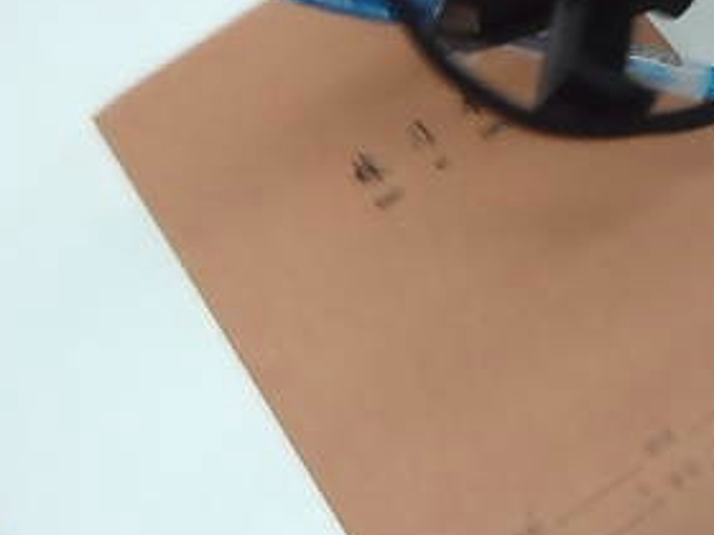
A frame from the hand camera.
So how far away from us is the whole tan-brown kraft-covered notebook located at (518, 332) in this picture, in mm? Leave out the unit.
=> 372
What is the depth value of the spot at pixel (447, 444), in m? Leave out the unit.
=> 0.367
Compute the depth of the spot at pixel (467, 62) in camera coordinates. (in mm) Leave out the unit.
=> 404
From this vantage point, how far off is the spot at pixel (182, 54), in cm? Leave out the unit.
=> 43.5
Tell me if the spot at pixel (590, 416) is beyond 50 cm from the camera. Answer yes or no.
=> No
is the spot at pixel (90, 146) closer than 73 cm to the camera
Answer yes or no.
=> Yes
